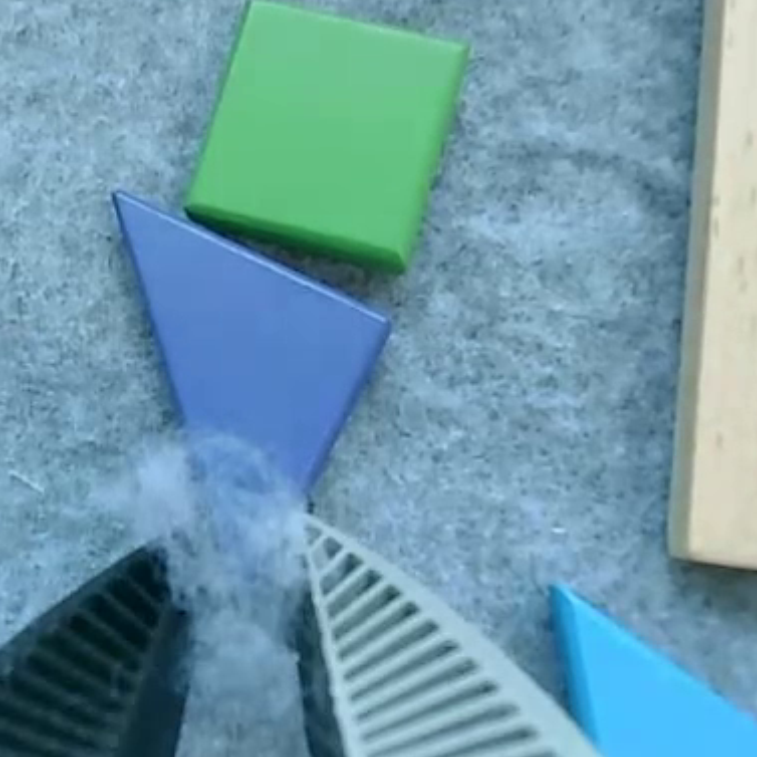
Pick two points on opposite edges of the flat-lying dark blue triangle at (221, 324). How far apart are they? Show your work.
Physical size ≈ 2.5 cm
Edges: (178, 411), (256, 255)
Size in the image = √((256 − 178)² + (411 − 255)²) = 174 px
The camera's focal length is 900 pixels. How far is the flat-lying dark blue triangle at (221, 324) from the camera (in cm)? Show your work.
Depth = focal length × physical size / size in the image = 900 × 2.5 / 174 = 12.9 cm
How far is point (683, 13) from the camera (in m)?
0.14
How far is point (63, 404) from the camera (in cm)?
14.1
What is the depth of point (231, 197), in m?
0.13
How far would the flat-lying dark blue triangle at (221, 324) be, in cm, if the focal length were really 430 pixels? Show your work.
Depth = focal length × physical size / size in the image = 430 × 2.5 / 174 = 6.2 cm
